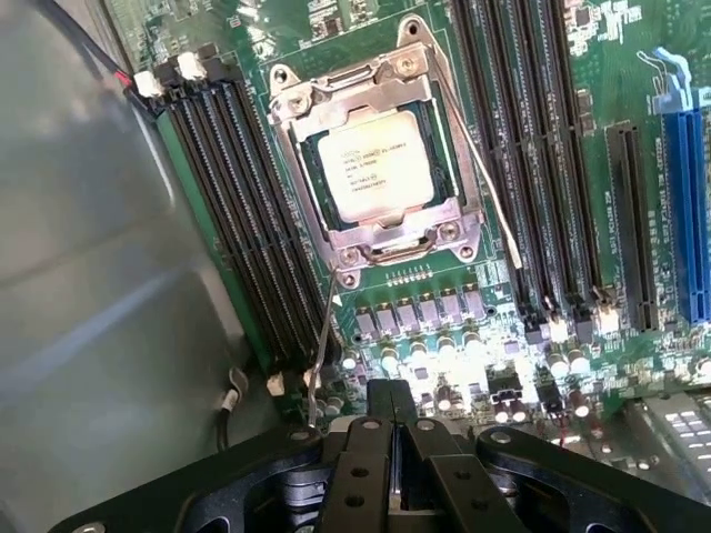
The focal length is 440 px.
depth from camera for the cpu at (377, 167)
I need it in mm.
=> 183 millimetres.
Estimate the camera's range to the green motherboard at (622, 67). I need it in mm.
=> 165 millimetres.
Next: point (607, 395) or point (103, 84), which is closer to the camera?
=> Point (103, 84).
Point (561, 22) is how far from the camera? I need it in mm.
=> 159 millimetres.
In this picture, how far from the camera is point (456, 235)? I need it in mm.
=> 191 millimetres.
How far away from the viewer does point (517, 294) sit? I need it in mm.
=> 198 millimetres.
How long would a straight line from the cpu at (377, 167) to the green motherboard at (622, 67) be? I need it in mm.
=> 100 millimetres.
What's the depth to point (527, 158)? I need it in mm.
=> 178 millimetres.
